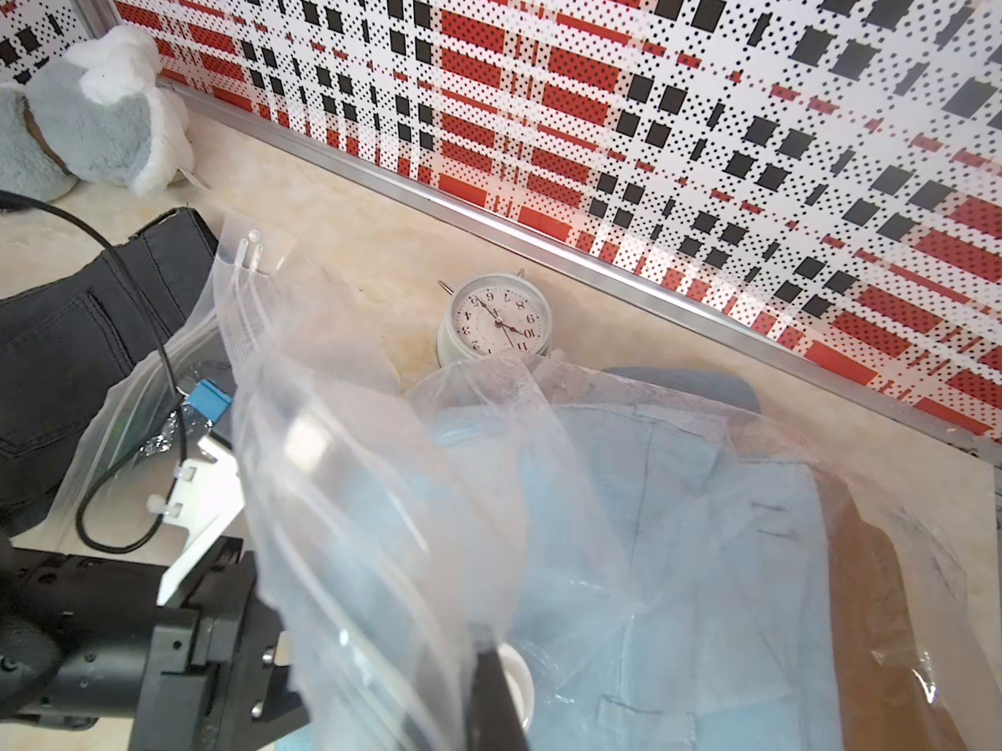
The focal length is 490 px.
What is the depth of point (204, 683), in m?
0.20
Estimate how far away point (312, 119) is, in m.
0.64
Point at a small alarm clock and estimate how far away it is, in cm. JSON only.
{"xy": [497, 325], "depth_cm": 47.5}
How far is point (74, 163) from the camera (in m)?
0.52
